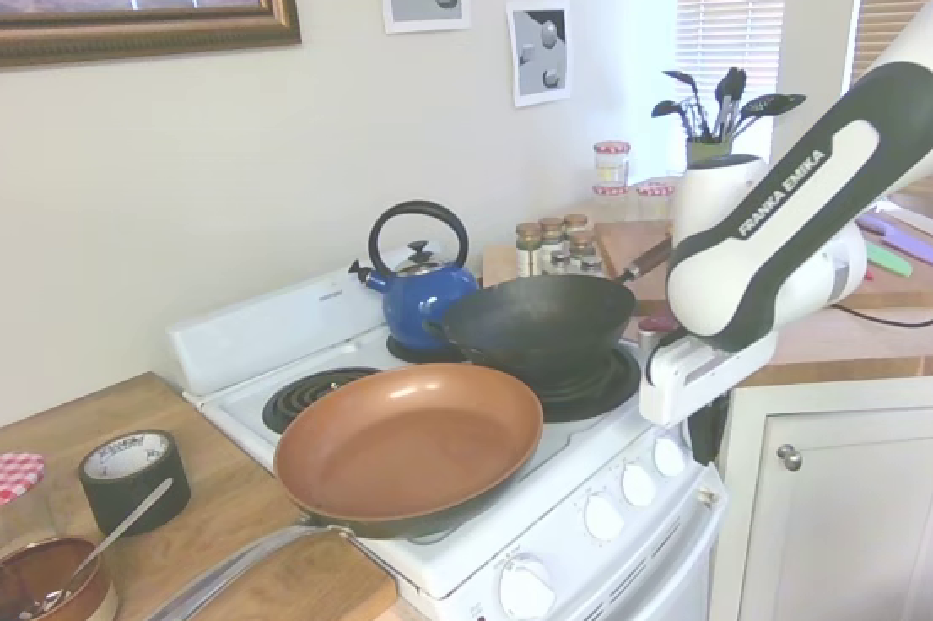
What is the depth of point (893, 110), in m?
0.39
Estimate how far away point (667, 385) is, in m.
0.65
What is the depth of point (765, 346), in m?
0.74
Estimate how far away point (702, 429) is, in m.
0.73
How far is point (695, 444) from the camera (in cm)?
75.5
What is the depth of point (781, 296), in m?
0.51
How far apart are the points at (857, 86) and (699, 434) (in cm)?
43.6
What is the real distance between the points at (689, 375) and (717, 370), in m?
0.05
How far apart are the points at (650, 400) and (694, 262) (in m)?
0.19
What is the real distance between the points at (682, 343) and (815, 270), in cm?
16.6
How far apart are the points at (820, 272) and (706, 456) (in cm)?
29.8
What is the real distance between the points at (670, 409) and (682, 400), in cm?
1.9
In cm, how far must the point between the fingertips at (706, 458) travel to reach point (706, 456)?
1.8
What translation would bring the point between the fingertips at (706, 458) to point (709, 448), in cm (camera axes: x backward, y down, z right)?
2.4, -1.7, -0.5
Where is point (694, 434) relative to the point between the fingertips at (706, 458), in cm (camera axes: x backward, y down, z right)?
1.8, -3.1, -2.0
